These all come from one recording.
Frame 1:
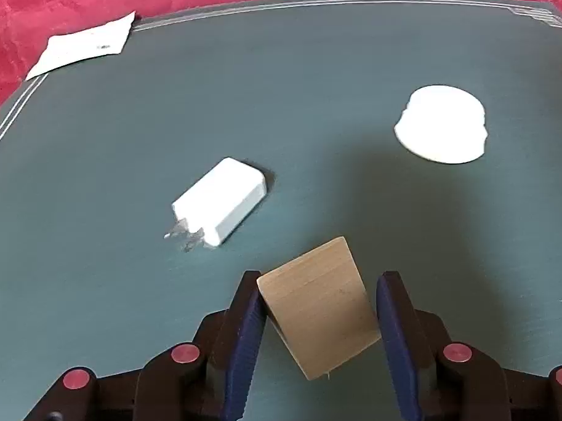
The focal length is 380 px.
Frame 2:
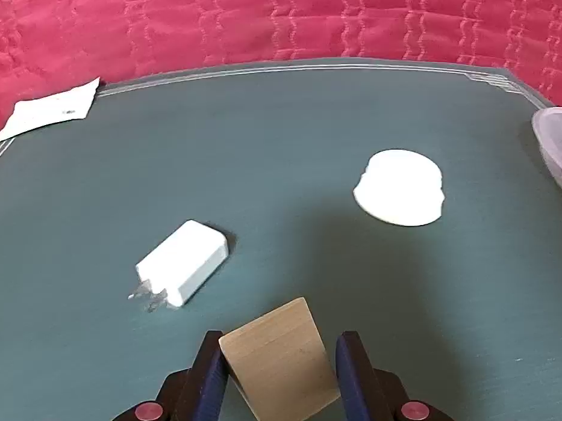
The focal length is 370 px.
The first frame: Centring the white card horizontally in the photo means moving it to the right.
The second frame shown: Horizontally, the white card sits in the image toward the left.
